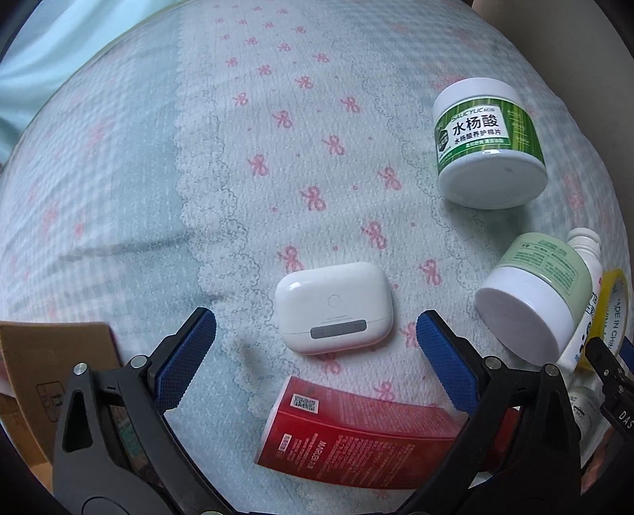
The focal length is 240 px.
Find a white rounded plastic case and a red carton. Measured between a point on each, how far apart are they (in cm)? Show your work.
White rounded plastic case: pixel (340, 306), depth ~ 13.5 cm
Red carton: pixel (322, 433), depth ~ 9.0 cm
Gap in the image plane ~ 5.5 cm
Depth gap = 13.5 - 9.0 = 4.5 cm
Distance = sqrt(gap in the image plane**2 + depth gap**2) = sqrt(5.5**2 + 4.5**2) = 7.1 cm
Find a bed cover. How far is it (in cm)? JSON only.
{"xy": [234, 145], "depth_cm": 16.3}
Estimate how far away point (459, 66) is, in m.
0.19
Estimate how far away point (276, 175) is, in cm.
15.8
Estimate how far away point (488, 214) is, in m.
0.15
